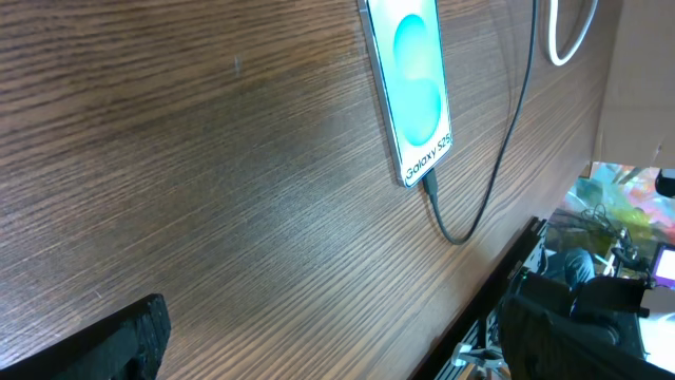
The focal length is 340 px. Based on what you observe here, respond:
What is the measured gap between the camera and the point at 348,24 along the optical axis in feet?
0.651

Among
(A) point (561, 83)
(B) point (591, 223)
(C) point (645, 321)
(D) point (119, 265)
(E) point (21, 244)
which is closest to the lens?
(E) point (21, 244)

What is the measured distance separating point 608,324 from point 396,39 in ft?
1.325

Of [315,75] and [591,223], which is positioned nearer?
[315,75]

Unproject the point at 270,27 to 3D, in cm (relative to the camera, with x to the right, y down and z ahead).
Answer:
(-3.3, -7.9, 16.5)

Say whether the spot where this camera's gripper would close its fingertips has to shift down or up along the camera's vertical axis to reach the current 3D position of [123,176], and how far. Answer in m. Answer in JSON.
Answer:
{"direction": "up", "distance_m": 0.039}

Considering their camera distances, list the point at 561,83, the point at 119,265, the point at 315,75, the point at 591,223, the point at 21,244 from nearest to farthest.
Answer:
the point at 21,244 < the point at 119,265 < the point at 315,75 < the point at 561,83 < the point at 591,223

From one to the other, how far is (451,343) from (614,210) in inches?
97.78

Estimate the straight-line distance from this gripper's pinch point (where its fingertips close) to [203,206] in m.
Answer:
0.096

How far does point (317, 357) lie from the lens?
9.90 inches

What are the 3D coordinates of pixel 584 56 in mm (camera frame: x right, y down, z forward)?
(410, -224, 563)

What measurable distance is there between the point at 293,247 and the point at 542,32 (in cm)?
40.9

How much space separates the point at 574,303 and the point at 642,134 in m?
0.525

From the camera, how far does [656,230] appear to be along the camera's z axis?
6.937 ft

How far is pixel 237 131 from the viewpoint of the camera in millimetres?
166

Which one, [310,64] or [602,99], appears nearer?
[310,64]

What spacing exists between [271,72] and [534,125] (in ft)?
1.381

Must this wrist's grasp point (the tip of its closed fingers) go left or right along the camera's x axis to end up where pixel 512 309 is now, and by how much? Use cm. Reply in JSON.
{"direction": "right", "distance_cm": 4.7}

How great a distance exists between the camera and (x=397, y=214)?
0.280 metres

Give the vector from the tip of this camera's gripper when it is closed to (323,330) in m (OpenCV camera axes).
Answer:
(-0.010, 0.068, 0.153)

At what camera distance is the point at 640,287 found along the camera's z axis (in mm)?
393

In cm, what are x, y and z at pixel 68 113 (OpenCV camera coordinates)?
(-9.5, -2.7, 11.9)

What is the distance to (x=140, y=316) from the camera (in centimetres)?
8.1

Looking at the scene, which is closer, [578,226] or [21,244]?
[21,244]

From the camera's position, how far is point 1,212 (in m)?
0.114

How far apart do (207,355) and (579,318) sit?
428mm

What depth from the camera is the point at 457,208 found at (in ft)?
1.167
